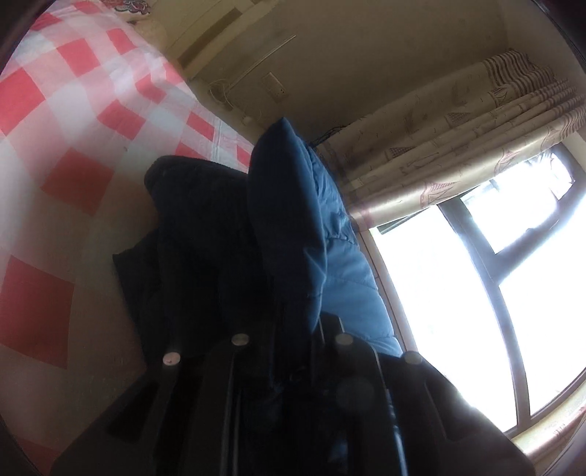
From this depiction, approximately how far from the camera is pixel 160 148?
0.730 ft

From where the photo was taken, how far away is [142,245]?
144mm

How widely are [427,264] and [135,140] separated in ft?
3.989

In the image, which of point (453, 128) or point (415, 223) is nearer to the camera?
point (453, 128)

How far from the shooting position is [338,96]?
1.050 meters

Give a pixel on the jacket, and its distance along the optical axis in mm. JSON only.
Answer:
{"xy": [286, 205], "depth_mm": 97}

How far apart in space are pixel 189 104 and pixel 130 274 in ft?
1.124

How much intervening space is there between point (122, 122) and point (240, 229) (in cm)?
21.9

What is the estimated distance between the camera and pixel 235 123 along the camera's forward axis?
855 millimetres

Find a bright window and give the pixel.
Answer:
(476, 293)

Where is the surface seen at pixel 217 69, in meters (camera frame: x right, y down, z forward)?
(-0.356, -0.815, 0.799)

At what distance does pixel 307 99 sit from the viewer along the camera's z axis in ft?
3.433

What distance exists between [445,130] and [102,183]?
1.131 m

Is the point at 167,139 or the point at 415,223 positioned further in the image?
the point at 415,223

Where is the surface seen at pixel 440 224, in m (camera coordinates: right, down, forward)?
(0.810, -0.094, 1.044)

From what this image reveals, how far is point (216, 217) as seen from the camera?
0.129m

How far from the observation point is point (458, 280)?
0.864 m

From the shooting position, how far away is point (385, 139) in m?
0.989

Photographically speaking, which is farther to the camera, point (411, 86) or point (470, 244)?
point (411, 86)
